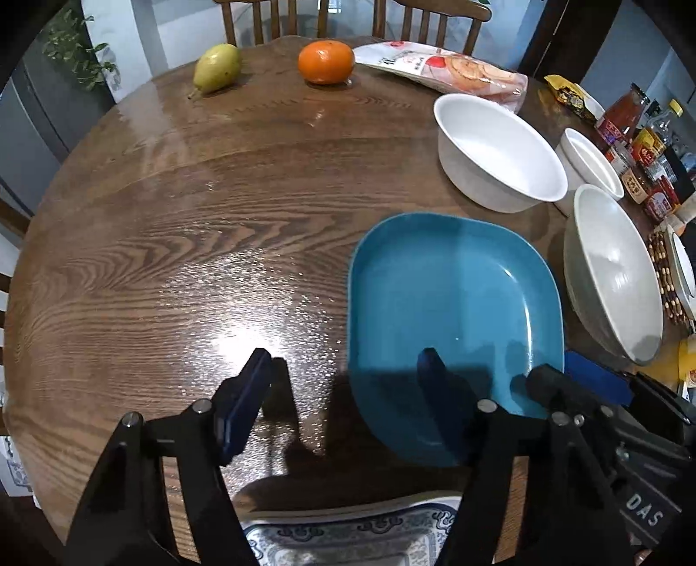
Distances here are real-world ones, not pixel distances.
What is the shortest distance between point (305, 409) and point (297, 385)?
0.013 metres

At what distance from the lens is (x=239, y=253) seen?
0.151 metres

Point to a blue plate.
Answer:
[453,314]

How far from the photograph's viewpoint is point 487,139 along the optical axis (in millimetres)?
190

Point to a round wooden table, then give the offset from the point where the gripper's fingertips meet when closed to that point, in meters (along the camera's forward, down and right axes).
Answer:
[183,227], offset (0.025, -0.075, -0.115)

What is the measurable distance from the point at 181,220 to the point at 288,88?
189mm

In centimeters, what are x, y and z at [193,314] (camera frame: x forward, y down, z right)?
(13.4, 1.7, -9.0)

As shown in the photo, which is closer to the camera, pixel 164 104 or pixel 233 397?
pixel 233 397

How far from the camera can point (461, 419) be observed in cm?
6.8

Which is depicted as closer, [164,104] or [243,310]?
[243,310]

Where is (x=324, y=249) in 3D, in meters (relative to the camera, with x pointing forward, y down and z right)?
(0.156, -0.021, -0.015)

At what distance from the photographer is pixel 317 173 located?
0.179 m

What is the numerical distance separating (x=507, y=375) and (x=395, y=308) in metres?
0.081

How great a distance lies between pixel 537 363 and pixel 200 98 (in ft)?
1.333

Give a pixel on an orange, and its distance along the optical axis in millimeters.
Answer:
[325, 61], 196 millimeters

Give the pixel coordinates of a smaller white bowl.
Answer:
[592, 163]

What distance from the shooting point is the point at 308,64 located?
0.199 meters

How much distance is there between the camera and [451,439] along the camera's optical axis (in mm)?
69

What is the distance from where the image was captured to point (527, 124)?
163 millimetres

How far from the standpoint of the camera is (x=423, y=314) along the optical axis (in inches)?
5.56

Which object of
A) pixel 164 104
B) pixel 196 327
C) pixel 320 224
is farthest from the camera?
pixel 164 104

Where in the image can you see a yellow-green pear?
[216, 66]

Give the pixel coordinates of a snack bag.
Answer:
[448,70]
